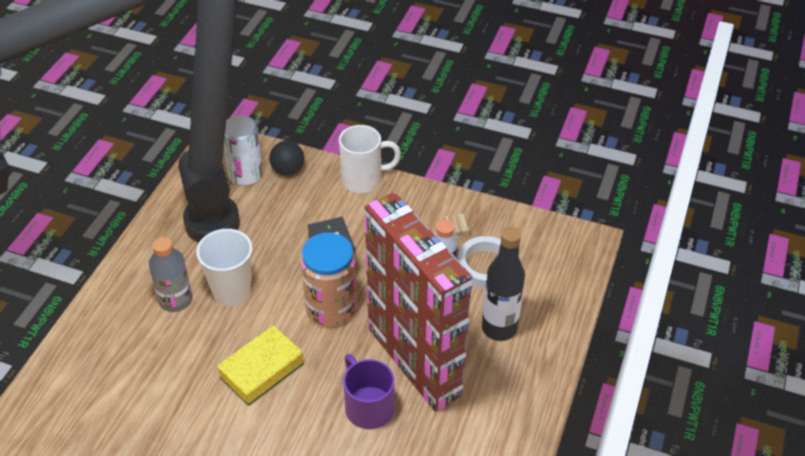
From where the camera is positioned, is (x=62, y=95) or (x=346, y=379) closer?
(x=346, y=379)

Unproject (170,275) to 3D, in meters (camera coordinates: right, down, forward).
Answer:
(-0.374, 0.076, 1.661)

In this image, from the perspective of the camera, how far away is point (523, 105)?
3277mm

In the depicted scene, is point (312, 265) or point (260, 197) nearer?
point (312, 265)

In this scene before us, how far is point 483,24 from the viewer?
3564mm

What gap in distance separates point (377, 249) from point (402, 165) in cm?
158.7

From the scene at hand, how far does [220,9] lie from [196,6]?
2213mm

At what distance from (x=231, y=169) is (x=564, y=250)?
626 millimetres

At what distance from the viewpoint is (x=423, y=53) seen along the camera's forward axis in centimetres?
345.2

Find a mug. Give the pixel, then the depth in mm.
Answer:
[368,387], 1627 mm

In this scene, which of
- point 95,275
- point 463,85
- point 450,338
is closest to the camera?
point 450,338

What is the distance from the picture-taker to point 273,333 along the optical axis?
165.8 cm

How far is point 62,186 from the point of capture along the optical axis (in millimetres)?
3022

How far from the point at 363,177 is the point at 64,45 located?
6.481 ft

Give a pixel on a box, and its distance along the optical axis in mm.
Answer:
(417,299), 1468 mm

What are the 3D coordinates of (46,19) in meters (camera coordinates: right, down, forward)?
(-0.502, -0.294, 1.455)

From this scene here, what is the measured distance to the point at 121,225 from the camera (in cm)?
292.0

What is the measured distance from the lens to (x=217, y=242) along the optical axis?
1.718 m

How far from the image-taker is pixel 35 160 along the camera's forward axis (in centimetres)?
309.6
